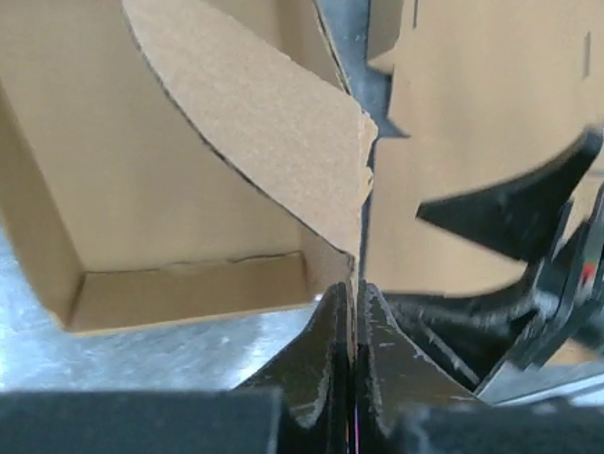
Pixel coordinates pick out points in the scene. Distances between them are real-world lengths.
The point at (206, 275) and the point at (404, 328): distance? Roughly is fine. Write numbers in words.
one hundred ninety-six millimetres
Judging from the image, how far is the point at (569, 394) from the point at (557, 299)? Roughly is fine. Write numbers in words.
five hundred twenty millimetres
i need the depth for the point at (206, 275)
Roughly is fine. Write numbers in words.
four hundred thirty-two millimetres
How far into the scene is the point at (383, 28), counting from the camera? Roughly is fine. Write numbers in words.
five hundred twenty-five millimetres
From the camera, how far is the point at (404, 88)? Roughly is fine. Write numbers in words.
five hundred seventy-two millimetres
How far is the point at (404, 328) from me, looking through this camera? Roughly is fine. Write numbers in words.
two hundred eighty-four millimetres
